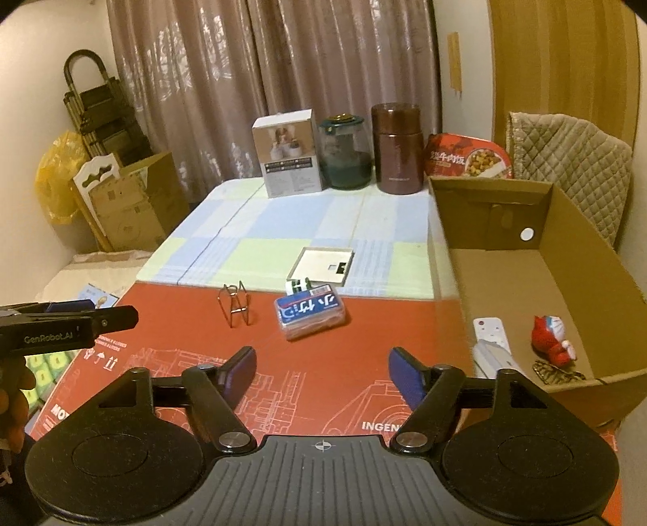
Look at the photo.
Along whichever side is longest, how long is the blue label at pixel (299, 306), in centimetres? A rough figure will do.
8cm
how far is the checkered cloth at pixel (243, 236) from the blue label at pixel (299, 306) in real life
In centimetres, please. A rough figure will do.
27cm
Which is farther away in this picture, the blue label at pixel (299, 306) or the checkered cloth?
the checkered cloth
